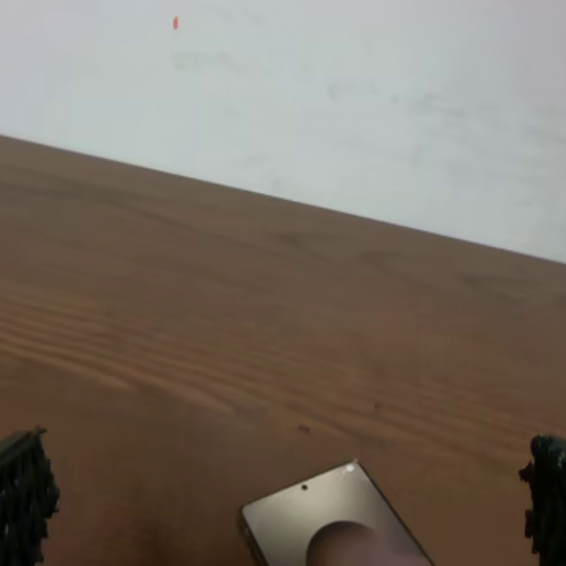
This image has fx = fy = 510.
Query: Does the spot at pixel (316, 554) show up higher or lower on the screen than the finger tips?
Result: lower
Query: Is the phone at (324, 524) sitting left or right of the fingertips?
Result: right
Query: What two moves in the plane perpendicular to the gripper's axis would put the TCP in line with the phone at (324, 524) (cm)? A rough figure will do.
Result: 1 right / 15 down
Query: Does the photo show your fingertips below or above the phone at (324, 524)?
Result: above
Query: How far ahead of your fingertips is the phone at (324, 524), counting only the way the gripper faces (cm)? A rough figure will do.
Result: 11
